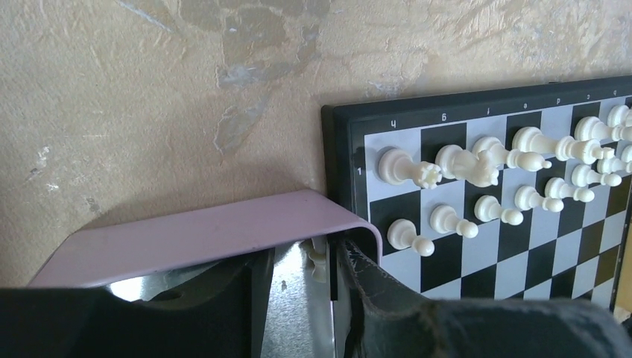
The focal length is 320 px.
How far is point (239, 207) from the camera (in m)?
0.137
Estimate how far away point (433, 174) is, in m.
0.134
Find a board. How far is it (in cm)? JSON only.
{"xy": [545, 259], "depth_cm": 23.2}
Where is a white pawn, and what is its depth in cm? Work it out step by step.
Position in the image: (402, 236)
Opposite edges: (392, 224), (425, 256)
Span in the image = √((425 - 392)² + (256 - 224)²) = 46 px
Actual span ≈ 2.3 cm
Depth = focal length × actual span / span in the image = 320 × 2.3 / 46 = 16.0 cm
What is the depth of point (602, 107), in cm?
22.1
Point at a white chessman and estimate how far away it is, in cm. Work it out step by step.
Position in the image: (398, 169)
Opposite edges: (378, 164), (440, 172)
Span in the image = √((440 - 378)² + (172 - 164)²) = 63 px
Actual span ≈ 2.9 cm
Depth = focal length × actual span / span in the image = 320 × 2.9 / 63 = 14.7 cm
